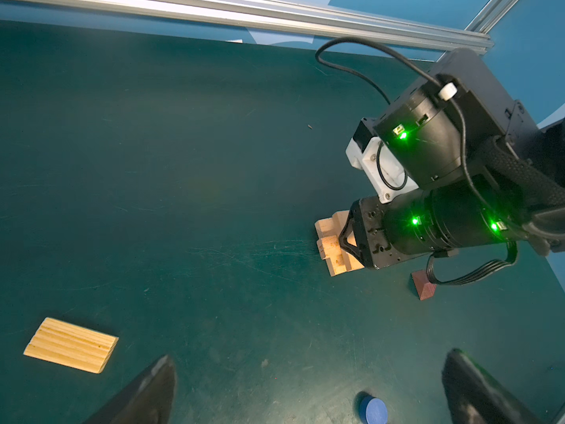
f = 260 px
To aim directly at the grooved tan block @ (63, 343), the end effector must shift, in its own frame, down.
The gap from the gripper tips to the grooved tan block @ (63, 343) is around 0.265 m.
